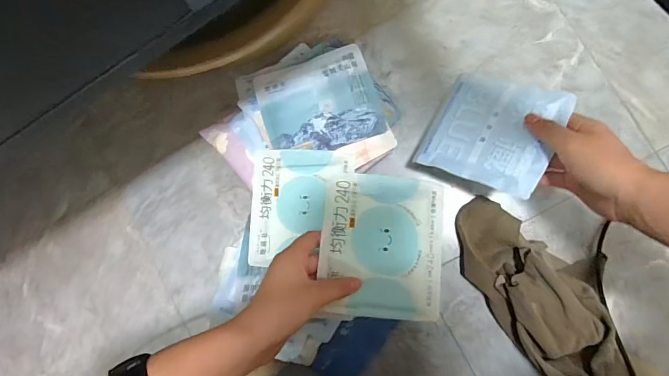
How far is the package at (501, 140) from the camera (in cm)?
41.4
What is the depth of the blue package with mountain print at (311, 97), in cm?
47.8
